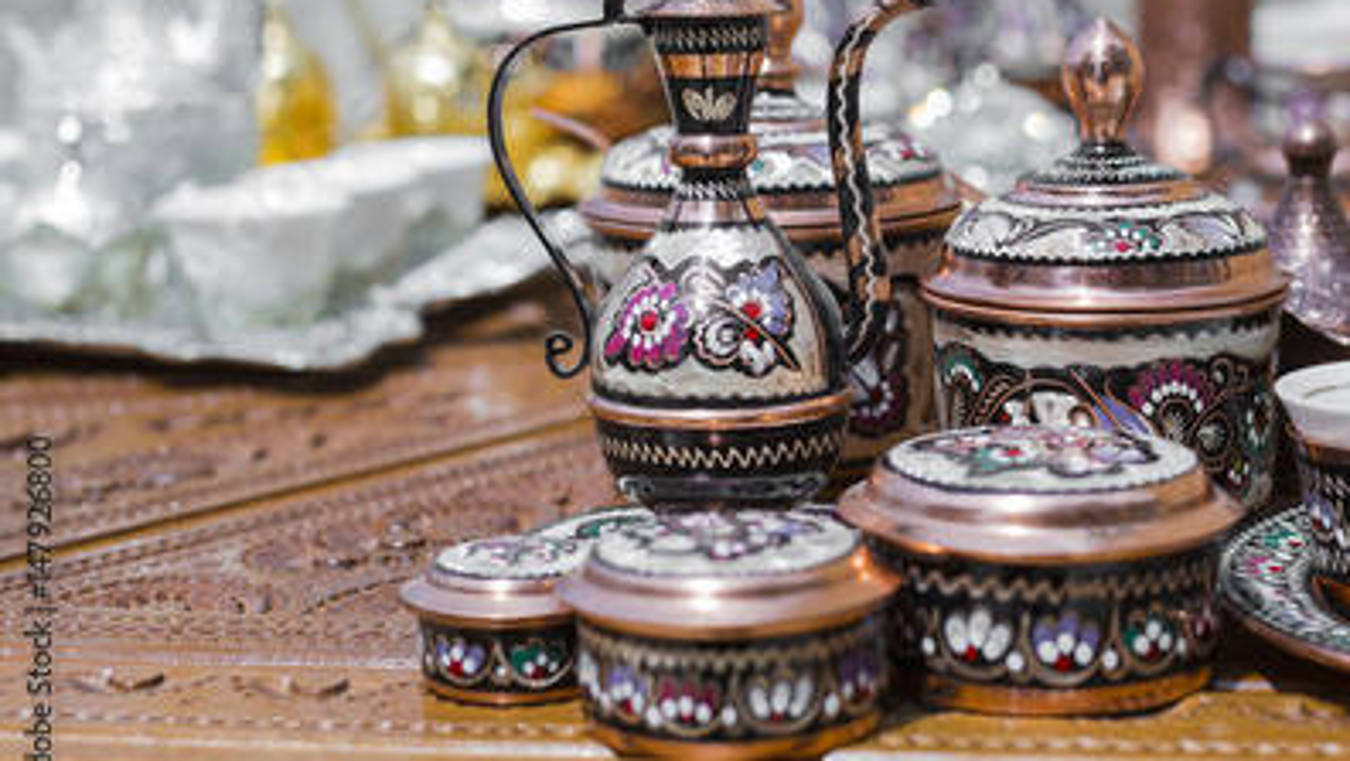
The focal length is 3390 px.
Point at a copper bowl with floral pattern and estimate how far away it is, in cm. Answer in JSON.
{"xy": [731, 636], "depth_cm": 73.9}
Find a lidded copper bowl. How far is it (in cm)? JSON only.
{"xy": [813, 226], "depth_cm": 92.7}
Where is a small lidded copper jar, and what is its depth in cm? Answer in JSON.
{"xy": [1113, 295], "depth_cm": 84.6}
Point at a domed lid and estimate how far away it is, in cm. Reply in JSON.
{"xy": [1041, 496], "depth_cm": 76.8}
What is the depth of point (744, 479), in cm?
84.8
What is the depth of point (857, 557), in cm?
76.6
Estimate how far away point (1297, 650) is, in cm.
78.4
